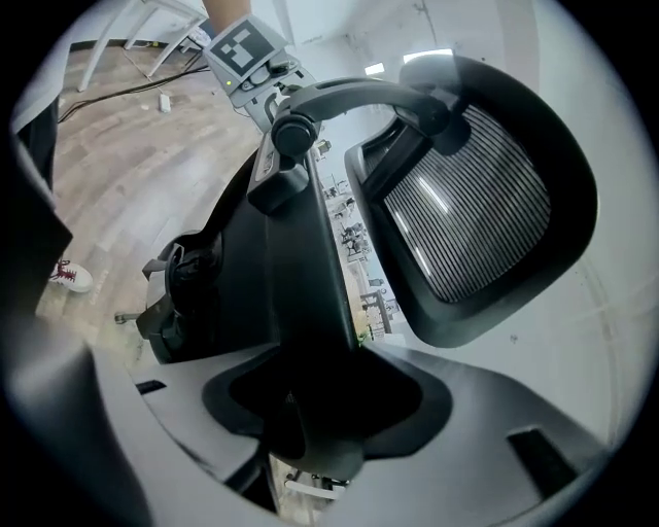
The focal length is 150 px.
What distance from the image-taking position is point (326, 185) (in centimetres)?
655.1

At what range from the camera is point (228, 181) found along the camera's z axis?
1.30m
